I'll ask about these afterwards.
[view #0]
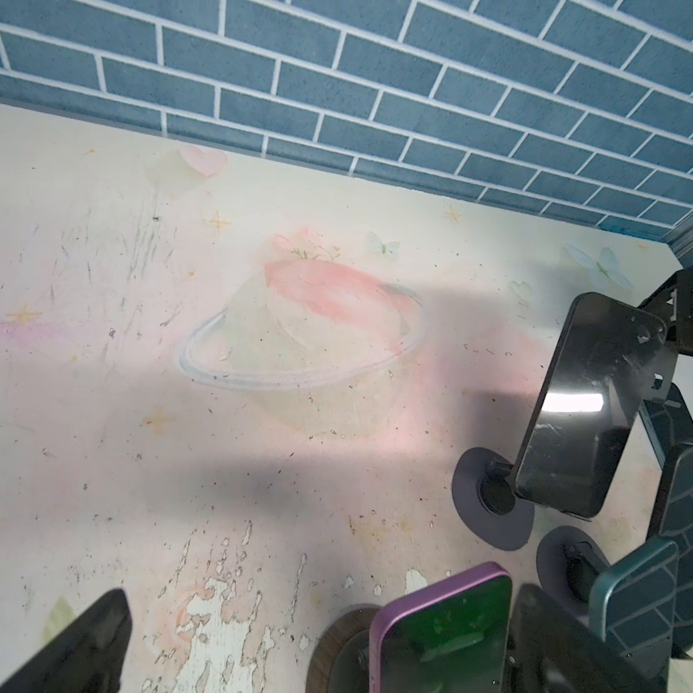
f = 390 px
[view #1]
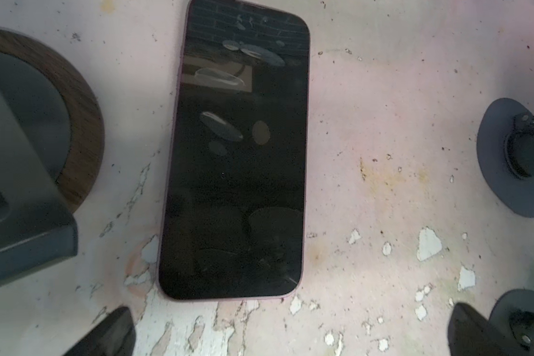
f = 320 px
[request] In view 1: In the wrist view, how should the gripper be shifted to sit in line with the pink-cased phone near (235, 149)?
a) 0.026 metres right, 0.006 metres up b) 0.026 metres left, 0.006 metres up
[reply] b
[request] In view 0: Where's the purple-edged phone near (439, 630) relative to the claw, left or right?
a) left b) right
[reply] b
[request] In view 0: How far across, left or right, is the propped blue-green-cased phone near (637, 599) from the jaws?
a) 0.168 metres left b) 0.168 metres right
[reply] b
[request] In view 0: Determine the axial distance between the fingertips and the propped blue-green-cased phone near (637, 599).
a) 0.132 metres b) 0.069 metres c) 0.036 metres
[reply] b
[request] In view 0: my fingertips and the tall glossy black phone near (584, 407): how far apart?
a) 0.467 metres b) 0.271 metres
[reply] b
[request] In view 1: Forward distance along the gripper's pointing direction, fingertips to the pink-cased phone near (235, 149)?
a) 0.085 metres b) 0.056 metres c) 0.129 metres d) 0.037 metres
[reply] a
